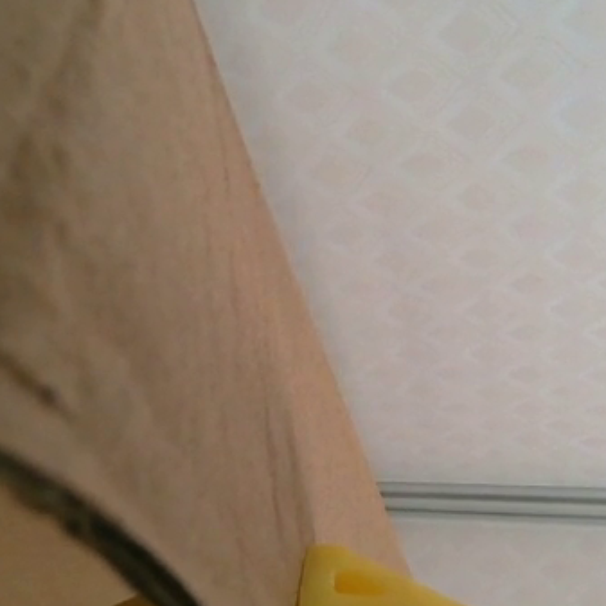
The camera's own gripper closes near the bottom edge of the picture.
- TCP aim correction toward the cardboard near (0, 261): left: 2.3 cm, up: 5.3 cm
